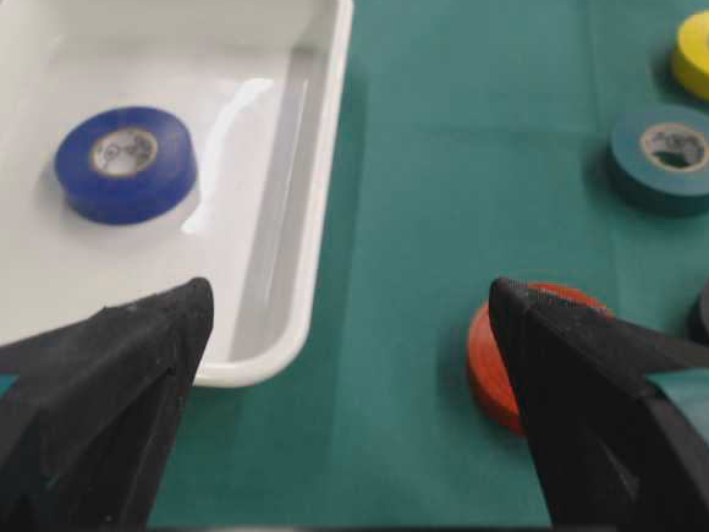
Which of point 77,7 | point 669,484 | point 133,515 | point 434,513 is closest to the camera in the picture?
point 669,484

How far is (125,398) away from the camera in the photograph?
4.55 inches

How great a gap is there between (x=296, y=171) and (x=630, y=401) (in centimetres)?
35.3

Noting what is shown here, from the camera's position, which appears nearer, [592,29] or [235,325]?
[235,325]

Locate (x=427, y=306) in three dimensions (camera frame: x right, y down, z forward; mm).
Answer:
(36, 20, 390)

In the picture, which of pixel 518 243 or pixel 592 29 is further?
pixel 592 29

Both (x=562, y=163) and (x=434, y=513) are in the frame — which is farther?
(x=562, y=163)

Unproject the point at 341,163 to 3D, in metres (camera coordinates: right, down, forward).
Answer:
(-0.007, -0.060, 0.450)

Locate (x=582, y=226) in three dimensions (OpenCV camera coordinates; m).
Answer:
(0.123, -0.021, 0.421)

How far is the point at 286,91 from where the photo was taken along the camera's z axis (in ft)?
1.598

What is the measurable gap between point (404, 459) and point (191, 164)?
0.657 ft

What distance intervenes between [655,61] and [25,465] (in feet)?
1.643

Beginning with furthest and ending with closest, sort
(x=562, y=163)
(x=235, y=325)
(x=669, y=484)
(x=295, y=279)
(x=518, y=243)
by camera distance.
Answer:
(x=562, y=163)
(x=518, y=243)
(x=235, y=325)
(x=295, y=279)
(x=669, y=484)

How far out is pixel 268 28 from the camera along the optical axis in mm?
506

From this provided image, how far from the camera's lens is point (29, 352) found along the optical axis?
4.32 inches

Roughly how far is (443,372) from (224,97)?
0.754ft

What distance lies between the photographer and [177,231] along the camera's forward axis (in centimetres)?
41.8

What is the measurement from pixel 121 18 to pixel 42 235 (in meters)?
0.174

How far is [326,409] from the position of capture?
0.356 meters

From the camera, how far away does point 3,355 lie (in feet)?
0.357

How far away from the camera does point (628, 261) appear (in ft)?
1.333

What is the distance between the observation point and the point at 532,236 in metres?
0.417

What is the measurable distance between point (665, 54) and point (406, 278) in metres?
0.252
